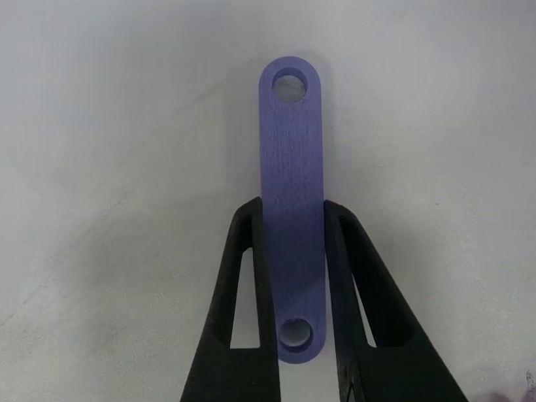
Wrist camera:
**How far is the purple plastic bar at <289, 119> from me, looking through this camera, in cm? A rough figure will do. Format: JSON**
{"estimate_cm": 12}

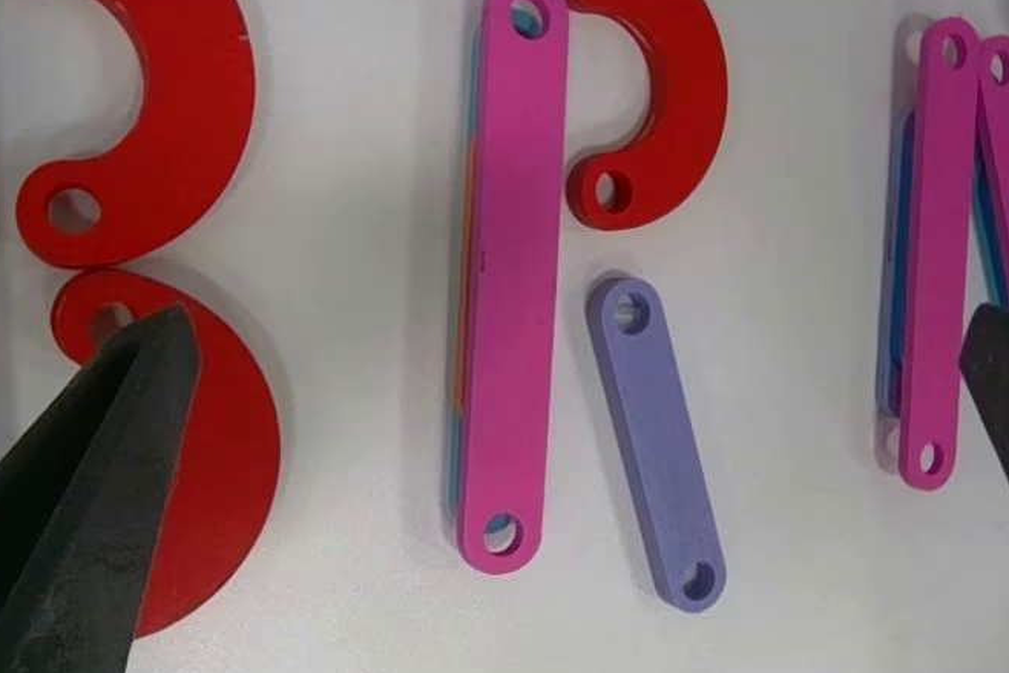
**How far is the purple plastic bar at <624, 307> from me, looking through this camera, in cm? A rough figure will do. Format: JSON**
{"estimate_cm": 24}

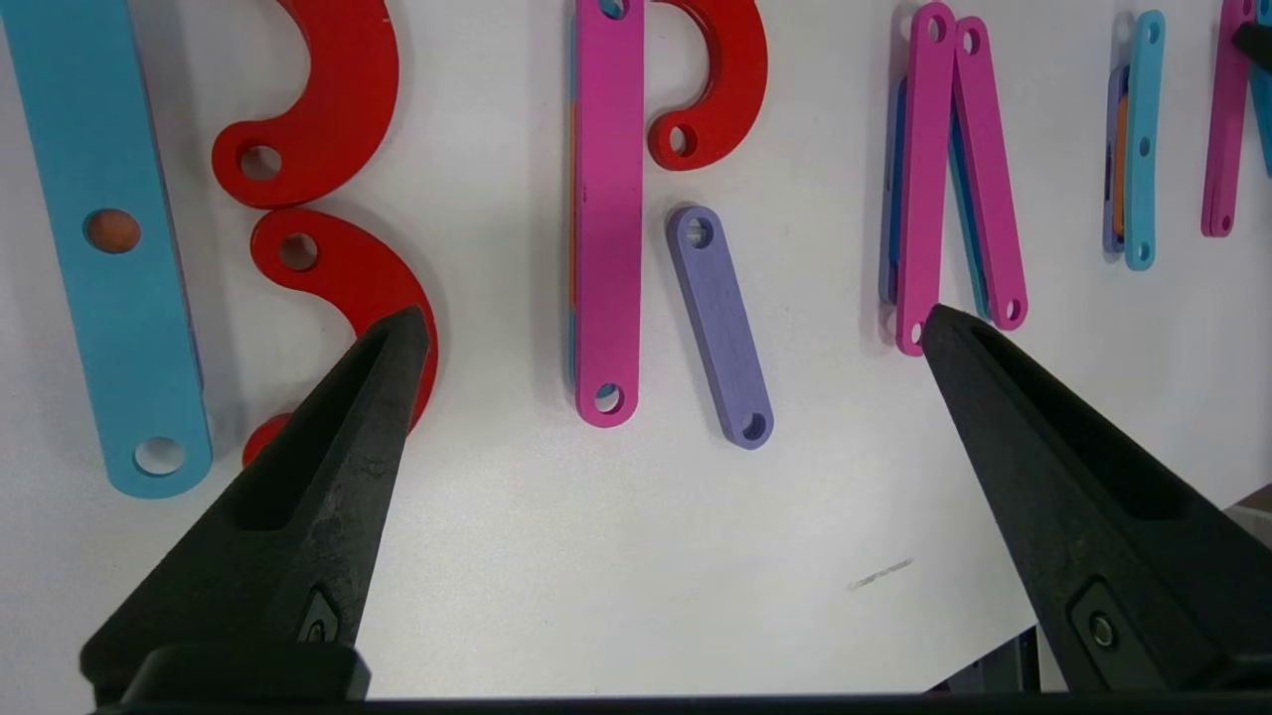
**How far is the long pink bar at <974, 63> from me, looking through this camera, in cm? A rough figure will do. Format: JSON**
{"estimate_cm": 24}

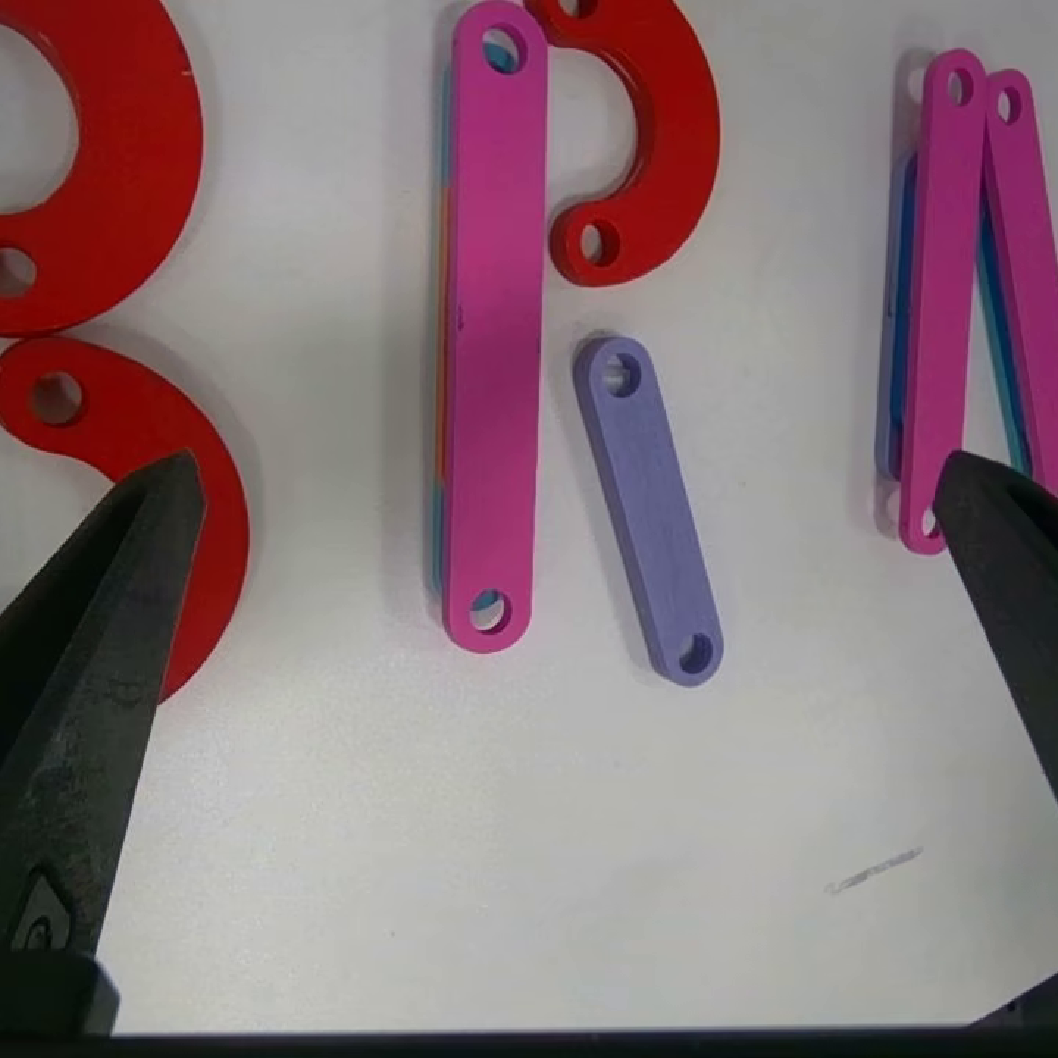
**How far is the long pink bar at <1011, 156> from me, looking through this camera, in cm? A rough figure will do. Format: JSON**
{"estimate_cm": 25}

